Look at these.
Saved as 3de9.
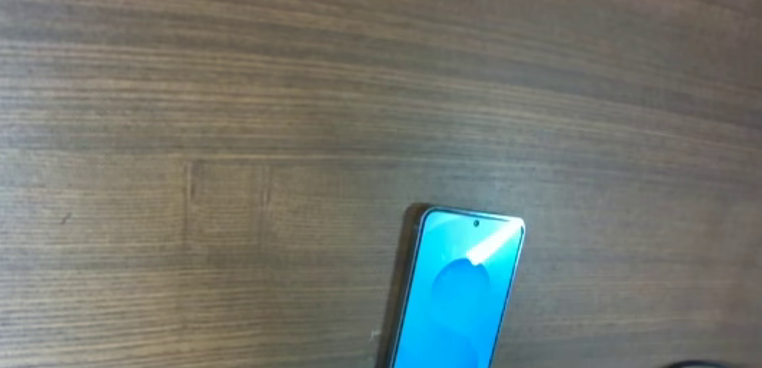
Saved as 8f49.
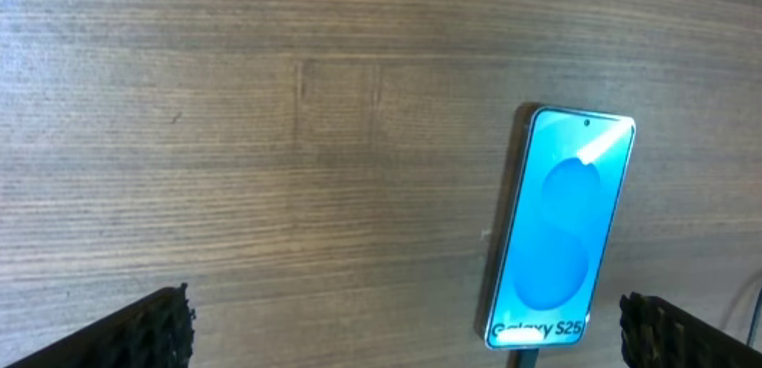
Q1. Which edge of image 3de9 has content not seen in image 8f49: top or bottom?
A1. top

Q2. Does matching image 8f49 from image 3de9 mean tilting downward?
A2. yes

